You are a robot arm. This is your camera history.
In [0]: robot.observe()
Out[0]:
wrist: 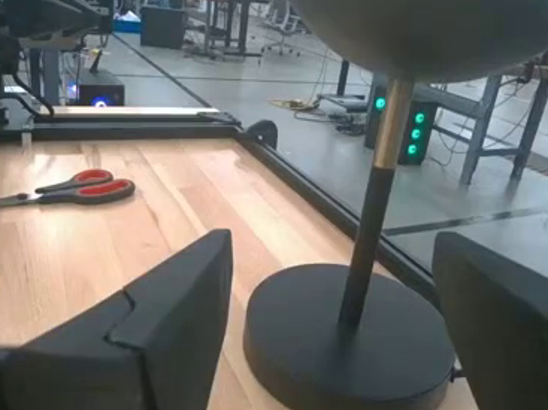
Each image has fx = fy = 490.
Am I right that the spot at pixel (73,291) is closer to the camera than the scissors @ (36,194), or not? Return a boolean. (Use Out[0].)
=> True
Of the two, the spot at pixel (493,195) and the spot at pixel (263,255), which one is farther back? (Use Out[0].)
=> The spot at pixel (493,195)
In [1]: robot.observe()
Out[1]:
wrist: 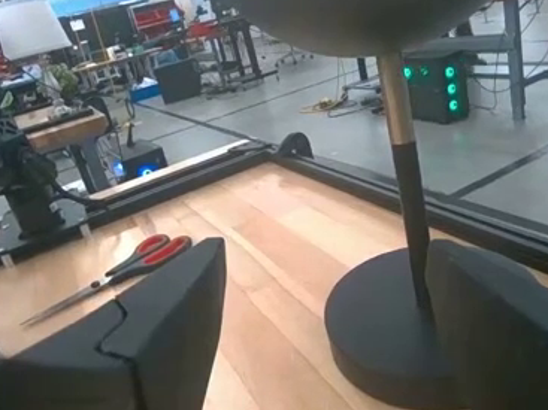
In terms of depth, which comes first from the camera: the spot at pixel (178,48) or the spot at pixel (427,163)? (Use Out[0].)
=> The spot at pixel (427,163)
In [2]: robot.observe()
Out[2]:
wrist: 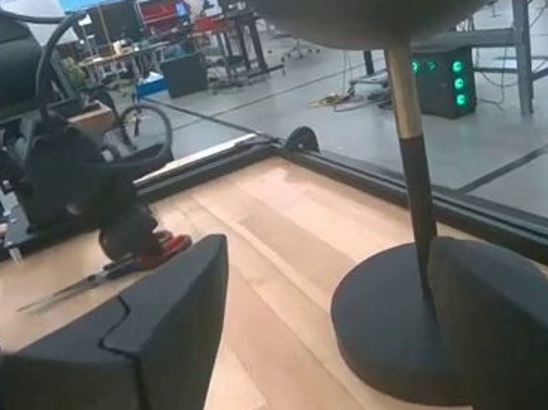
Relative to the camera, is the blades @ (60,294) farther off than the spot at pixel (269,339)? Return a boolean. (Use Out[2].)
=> True
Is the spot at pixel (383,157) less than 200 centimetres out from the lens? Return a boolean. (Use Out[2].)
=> False
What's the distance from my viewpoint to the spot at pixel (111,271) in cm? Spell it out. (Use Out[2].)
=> Fifty-eight centimetres
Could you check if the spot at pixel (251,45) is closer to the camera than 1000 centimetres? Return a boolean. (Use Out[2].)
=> True
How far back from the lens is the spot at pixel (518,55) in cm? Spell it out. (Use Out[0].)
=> Twenty-four centimetres
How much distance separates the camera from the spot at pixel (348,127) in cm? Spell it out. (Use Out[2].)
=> Three hundred forty-six centimetres
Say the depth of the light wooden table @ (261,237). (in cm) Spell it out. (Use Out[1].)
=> Fifty-eight centimetres
